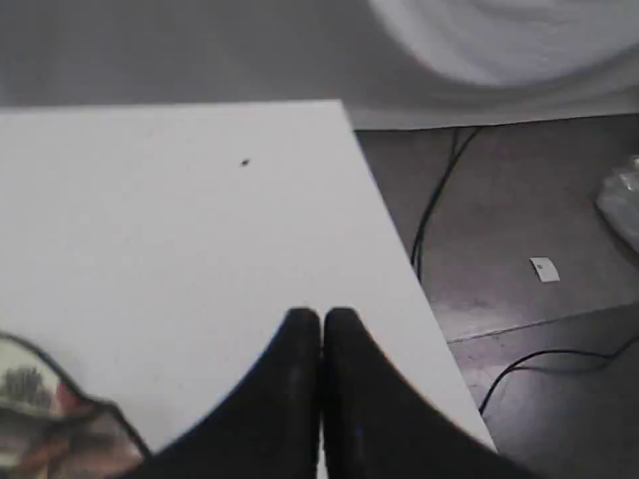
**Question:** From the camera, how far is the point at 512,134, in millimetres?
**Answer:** 1766 millimetres

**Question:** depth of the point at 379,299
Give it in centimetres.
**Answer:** 40.6 centimetres

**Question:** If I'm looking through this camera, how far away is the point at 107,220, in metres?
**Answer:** 0.411 metres

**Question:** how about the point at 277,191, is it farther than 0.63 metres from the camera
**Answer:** No

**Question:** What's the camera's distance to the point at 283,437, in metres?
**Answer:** 0.070 metres

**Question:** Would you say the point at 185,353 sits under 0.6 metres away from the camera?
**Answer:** Yes

